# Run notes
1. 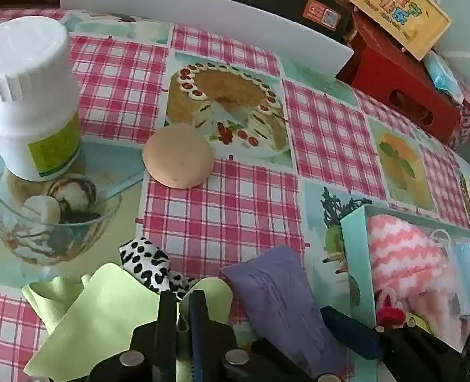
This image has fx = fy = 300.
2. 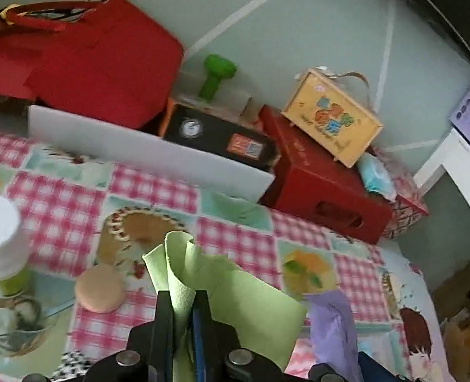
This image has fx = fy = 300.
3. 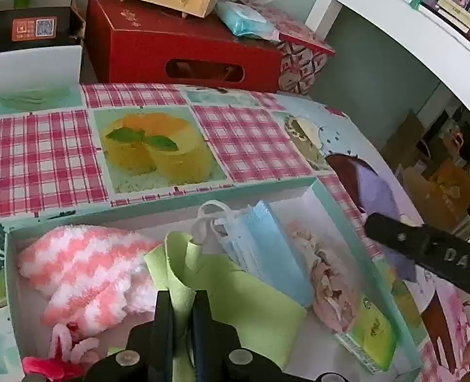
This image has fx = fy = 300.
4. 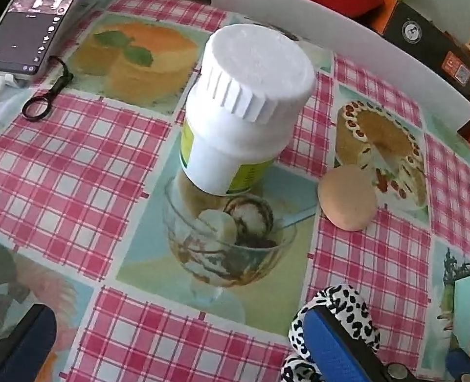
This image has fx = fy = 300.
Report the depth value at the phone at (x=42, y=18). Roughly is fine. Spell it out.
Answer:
twenty centimetres
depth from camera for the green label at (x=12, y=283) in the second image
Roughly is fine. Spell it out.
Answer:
nineteen centimetres
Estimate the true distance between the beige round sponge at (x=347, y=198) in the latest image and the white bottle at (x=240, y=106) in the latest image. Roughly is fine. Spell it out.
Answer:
twelve centimetres
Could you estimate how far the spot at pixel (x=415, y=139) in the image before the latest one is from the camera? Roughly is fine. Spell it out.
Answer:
one hundred thirty-eight centimetres
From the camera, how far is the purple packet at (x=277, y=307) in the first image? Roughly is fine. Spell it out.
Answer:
seventeen centimetres
